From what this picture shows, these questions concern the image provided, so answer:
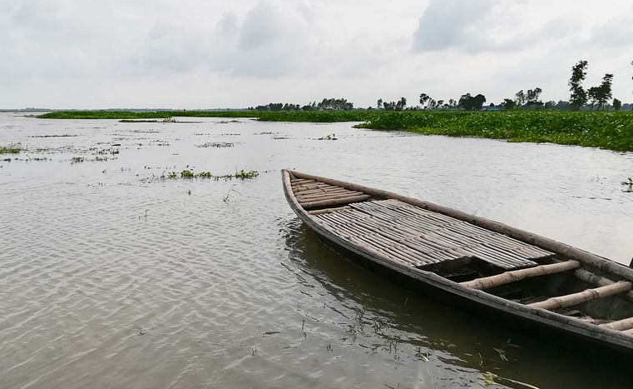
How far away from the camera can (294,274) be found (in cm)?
616

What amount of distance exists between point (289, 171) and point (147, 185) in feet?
15.7

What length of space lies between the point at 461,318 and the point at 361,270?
1723 mm

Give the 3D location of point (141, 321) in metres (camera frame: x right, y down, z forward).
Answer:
(-1.87, 1.36, 4.76)

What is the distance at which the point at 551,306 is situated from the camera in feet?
12.8

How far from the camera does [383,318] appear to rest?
4.82 metres

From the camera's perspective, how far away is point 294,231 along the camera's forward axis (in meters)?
8.17

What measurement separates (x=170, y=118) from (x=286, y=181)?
65959mm

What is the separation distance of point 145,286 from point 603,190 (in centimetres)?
1087

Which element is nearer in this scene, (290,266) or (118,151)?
(290,266)

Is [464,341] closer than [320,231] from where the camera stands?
Yes

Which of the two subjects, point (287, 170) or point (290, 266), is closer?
point (290, 266)

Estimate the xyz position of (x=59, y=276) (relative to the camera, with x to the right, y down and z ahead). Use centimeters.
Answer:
(-339, 109, 588)

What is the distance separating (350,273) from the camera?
6.09 m

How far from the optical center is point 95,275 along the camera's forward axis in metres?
5.95

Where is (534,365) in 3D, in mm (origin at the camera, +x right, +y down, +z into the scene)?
(1915, 1499, 3885)

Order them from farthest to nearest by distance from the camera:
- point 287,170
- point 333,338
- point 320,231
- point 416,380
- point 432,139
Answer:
point 432,139, point 287,170, point 320,231, point 333,338, point 416,380

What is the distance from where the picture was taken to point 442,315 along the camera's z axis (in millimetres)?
4757

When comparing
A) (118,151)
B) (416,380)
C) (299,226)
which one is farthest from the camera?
(118,151)

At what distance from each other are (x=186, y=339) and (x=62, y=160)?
16387 millimetres

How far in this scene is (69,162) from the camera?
17362mm

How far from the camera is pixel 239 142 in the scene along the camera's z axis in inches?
1103

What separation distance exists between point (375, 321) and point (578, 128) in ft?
80.0
